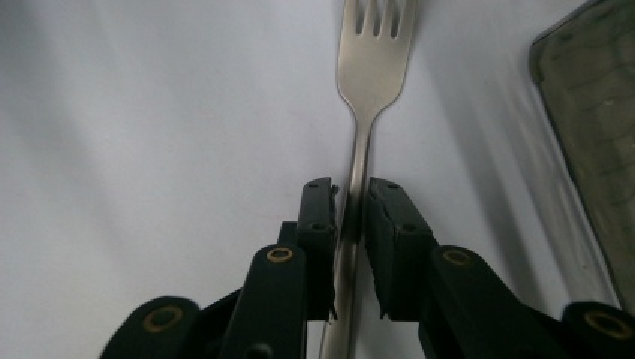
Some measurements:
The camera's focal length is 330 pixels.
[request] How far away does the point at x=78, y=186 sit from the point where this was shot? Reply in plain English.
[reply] From where the picture was taken, the point at x=78, y=186 is about 122 mm away.
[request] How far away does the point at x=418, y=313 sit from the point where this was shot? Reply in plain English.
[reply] From where the picture was taken, the point at x=418, y=313 is about 72 mm away.
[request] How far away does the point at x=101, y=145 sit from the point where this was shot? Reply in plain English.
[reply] From where the picture was taken, the point at x=101, y=145 is about 121 mm away.
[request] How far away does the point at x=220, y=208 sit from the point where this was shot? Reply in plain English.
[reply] From where the picture was taken, the point at x=220, y=208 is about 119 mm away.
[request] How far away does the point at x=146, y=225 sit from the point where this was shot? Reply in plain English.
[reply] From where the picture was taken, the point at x=146, y=225 is about 121 mm away.
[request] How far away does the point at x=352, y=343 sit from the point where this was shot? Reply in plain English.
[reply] From where the picture was taken, the point at x=352, y=343 is about 116 mm away.
